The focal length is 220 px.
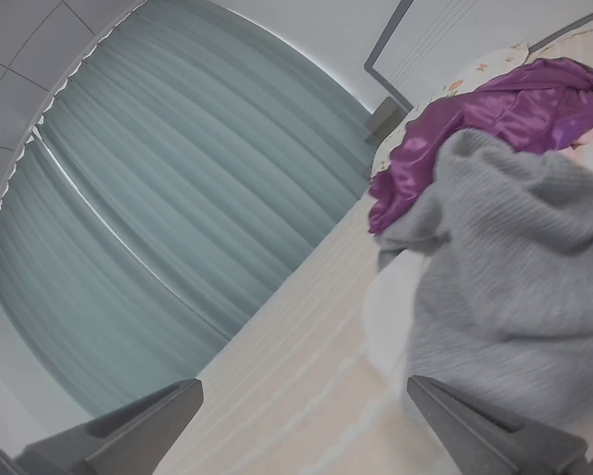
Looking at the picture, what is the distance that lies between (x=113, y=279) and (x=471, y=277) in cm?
175.5

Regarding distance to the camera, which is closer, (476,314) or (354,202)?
(476,314)

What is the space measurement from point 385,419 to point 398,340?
0.063 metres

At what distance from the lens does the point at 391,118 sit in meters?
1.166

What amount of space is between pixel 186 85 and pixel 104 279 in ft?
4.583

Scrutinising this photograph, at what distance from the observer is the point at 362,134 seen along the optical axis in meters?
1.400

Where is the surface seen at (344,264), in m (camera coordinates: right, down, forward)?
(0.109, 0.060, 0.494)

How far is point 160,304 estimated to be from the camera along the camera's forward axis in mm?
1267

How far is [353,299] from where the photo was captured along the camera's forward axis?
335 mm

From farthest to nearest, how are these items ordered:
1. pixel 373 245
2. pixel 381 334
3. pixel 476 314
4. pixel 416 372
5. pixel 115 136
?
pixel 115 136, pixel 373 245, pixel 381 334, pixel 416 372, pixel 476 314

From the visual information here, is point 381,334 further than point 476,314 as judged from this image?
Yes

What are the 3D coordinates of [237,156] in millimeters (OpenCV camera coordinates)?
(-351, -489, 1311)

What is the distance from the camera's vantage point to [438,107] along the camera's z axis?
0.681ft

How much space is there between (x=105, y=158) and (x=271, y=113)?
45.36 inches

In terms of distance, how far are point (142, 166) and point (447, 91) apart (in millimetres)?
1574

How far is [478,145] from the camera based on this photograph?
12.0cm

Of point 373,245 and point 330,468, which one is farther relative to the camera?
point 373,245

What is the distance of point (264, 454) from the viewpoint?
184 mm

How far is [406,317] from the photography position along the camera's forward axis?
16.7cm

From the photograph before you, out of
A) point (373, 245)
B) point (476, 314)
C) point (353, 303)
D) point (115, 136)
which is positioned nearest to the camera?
point (476, 314)

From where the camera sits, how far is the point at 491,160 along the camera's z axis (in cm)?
10.3

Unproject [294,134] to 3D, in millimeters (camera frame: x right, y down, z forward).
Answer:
(-13, -633, 1349)

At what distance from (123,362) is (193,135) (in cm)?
163.7
